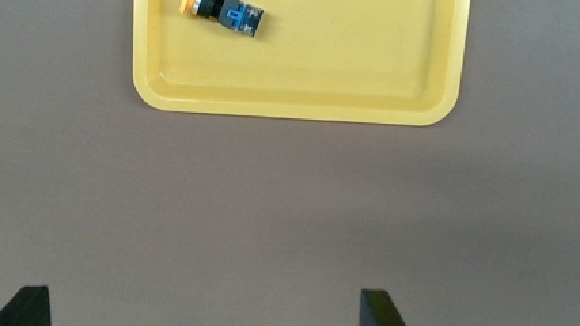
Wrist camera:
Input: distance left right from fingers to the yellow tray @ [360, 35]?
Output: 135 millimetres right
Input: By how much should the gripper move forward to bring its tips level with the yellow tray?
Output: 399 millimetres
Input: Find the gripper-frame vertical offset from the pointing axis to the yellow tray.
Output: 91 millimetres up
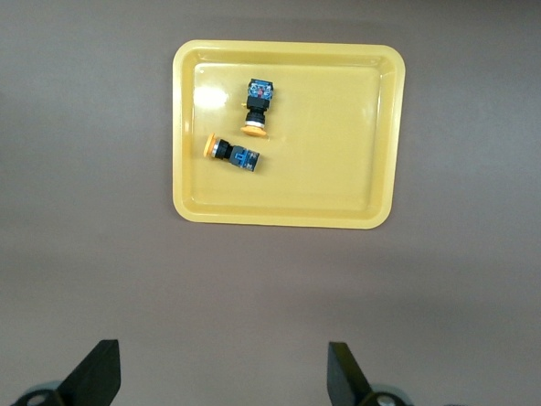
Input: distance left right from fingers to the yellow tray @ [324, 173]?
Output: 130 millimetres right
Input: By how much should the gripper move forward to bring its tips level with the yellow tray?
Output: 402 millimetres
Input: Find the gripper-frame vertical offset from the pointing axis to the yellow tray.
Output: 88 millimetres up
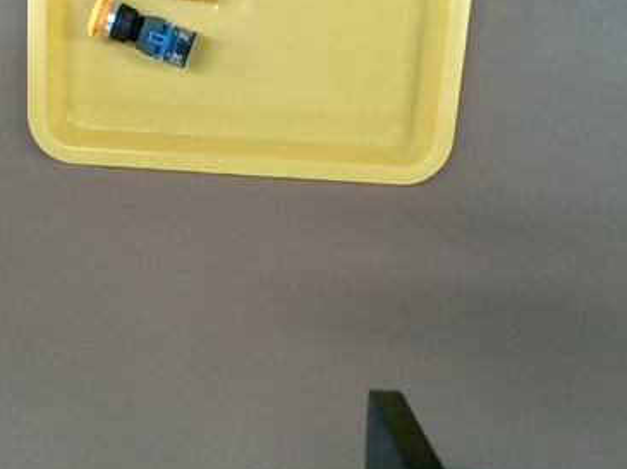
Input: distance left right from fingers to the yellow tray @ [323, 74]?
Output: 95 millimetres right
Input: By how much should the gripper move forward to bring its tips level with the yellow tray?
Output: 382 millimetres
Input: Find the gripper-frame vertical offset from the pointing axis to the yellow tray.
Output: 87 millimetres up
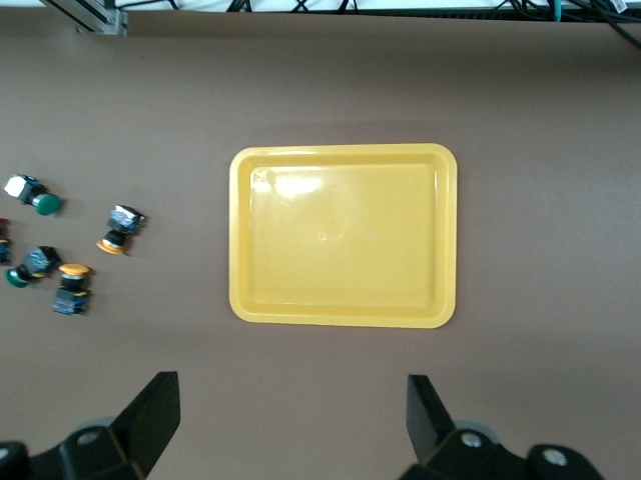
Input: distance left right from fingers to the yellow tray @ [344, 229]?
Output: 47 millimetres right
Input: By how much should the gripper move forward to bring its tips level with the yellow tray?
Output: 436 millimetres
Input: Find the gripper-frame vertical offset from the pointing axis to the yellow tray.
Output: 28 millimetres up
